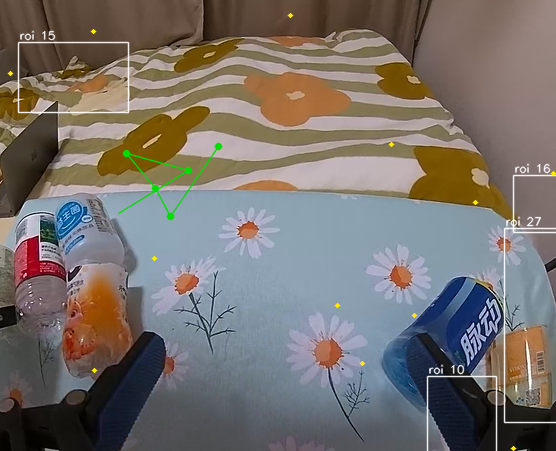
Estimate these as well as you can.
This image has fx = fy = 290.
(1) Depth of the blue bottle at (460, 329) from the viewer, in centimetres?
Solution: about 15.1 cm
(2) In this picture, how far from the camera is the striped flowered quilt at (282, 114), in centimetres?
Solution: about 69.6 cm
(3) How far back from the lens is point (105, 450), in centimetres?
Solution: about 5.0 cm
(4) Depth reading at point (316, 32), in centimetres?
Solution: about 118.0 cm
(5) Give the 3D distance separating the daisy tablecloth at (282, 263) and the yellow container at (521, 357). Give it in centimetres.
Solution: about 22.1 cm
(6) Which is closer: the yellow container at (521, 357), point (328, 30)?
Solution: the yellow container at (521, 357)
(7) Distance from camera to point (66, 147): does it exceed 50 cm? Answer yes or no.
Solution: yes
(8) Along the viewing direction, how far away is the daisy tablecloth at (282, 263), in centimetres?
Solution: about 25.0 cm
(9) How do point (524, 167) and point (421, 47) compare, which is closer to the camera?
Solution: point (524, 167)
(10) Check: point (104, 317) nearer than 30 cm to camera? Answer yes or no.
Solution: yes
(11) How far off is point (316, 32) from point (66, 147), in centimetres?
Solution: about 119.7 cm
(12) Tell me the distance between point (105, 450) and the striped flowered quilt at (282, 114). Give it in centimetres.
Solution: about 73.5 cm
